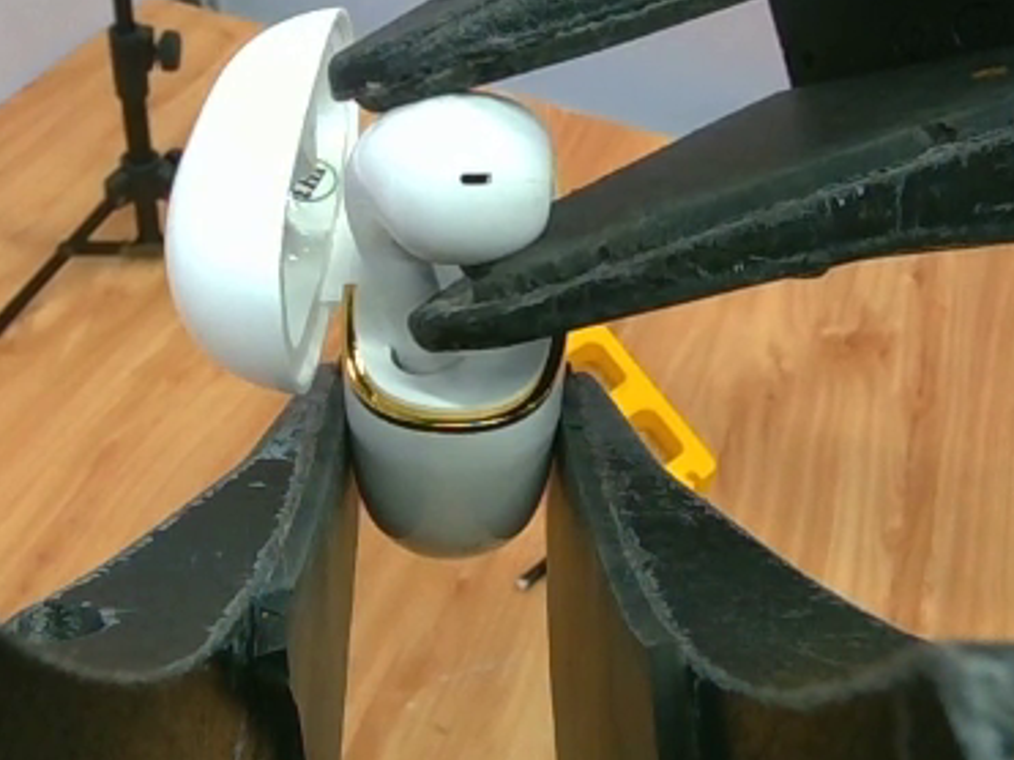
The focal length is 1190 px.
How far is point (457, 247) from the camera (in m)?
0.10
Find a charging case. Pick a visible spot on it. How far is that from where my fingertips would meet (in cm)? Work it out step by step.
Where the fingertips would meet: pixel (458, 390), depth: about 14.9 cm
Charging case: pixel (452, 430), depth: about 11.0 cm
Forward = object depth - fingertip depth = 11.0 - 14.9 = -3.9 cm
Right of the fingertips: about 0.0 cm
Down from the fingertips: about -0.1 cm
Distance = sqrt(forward^2 + right^2 + down^2) = sqrt((-3.9)^2 + 0.0^2 + (-0.1)^2) = 3.9 cm
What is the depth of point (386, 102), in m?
0.10
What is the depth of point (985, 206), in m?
0.10
